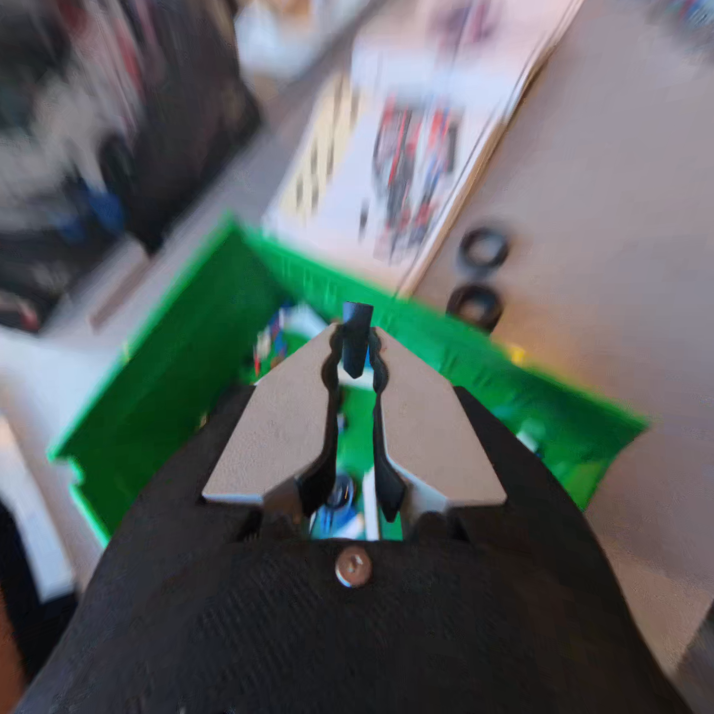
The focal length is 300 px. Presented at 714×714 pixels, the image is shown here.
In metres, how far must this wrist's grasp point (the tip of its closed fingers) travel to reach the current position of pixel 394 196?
0.21

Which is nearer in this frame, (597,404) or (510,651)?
(510,651)

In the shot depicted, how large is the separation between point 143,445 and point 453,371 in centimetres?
26.1

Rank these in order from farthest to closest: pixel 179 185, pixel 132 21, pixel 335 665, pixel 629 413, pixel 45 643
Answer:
pixel 179 185
pixel 132 21
pixel 45 643
pixel 629 413
pixel 335 665

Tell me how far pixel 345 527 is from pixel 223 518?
195 mm

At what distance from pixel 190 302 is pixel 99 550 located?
264 mm

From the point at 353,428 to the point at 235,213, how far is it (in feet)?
1.03

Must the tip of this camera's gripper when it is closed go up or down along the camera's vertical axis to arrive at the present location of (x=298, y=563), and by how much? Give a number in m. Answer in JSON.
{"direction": "down", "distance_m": 0.049}

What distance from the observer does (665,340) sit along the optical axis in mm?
219

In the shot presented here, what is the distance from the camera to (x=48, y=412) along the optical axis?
1.194 feet

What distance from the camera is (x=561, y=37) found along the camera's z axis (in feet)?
1.04

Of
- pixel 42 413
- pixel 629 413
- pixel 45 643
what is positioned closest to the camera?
pixel 629 413

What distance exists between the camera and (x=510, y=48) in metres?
0.29

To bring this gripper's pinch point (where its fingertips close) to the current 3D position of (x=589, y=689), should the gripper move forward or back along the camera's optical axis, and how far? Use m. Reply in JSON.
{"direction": "back", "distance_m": 0.114}

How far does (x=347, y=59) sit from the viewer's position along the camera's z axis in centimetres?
40.5

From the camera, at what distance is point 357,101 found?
32.0 cm

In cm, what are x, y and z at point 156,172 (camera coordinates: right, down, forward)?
(-26.6, -24.4, 39.7)

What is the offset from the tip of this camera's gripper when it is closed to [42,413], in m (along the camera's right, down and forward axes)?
(-0.384, 0.084, 0.214)

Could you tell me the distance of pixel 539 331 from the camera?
9.62 inches

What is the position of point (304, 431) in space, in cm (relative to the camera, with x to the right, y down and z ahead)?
(-1.4, 2.0, 7.9)

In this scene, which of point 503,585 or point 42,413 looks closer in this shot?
point 503,585

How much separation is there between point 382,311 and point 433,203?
158 mm

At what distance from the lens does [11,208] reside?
32.6 cm

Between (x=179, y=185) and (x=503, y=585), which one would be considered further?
(x=179, y=185)

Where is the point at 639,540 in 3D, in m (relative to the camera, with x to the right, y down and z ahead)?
(0.180, 0.117, 0.190)

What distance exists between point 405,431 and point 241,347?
0.25 metres

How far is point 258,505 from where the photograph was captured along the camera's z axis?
0.06 metres
